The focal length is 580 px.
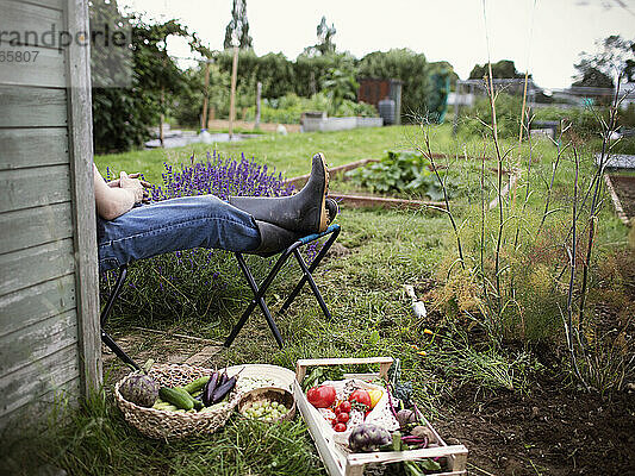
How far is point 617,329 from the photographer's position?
9.93ft

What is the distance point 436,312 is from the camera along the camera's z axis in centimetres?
321

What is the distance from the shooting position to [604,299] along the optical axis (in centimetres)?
275

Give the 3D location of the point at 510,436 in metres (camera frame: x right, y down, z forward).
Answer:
(0.71, 0.73, 2.15)

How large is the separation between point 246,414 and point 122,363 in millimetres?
792

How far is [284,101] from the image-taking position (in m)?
16.5

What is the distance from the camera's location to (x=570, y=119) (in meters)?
2.75

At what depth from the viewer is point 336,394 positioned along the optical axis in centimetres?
217

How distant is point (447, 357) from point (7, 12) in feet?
7.20

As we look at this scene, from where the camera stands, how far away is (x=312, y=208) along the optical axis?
2.77m

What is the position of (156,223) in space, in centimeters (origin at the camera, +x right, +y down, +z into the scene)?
(-67, -6, 242)

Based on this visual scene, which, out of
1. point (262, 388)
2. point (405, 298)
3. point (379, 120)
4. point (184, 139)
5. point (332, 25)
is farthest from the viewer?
point (332, 25)

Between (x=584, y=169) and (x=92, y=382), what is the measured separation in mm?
2378

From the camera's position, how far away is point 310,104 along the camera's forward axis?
1555 cm

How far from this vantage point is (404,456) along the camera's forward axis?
173 centimetres

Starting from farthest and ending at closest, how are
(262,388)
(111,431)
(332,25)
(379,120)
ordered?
(332,25)
(379,120)
(262,388)
(111,431)

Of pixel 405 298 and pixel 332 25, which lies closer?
pixel 405 298

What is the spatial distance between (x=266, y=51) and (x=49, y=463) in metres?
16.6

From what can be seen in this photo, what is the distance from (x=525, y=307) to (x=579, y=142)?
0.77 metres

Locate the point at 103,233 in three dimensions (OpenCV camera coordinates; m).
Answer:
(-0.85, -0.02, 2.30)

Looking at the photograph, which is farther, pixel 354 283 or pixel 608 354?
pixel 354 283

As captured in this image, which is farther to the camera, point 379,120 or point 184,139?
point 379,120

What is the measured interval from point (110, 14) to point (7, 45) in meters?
5.69
